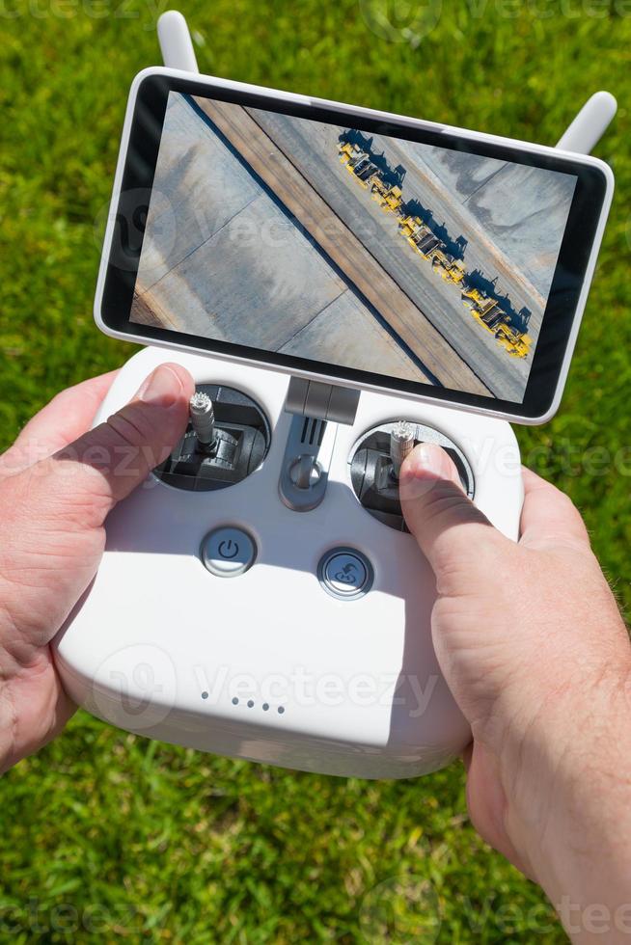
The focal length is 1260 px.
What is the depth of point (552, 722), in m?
0.355
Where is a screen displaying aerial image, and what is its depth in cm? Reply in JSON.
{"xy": [350, 246], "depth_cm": 36.8}
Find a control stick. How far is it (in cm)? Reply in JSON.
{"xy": [400, 445], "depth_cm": 39.8}
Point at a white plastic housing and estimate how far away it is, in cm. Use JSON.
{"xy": [276, 607], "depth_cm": 39.1}
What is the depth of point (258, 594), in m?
0.392
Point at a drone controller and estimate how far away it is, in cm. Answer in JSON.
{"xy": [296, 462], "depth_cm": 40.5}
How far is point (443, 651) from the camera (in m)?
0.378
